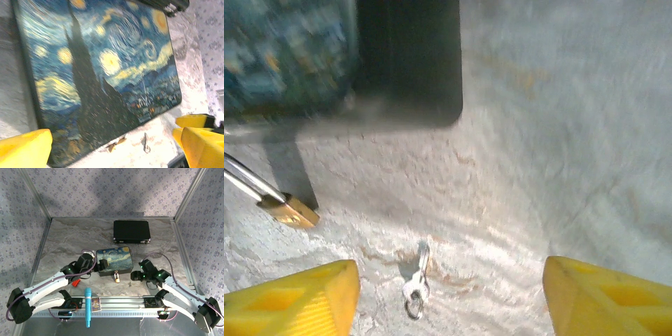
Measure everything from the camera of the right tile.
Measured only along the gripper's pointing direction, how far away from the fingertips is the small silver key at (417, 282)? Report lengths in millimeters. 46 mm
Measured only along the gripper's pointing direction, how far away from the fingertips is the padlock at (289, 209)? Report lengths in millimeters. 68 mm
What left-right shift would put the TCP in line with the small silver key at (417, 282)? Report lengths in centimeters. 2.0 cm to the left
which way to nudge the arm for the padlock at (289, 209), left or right Left
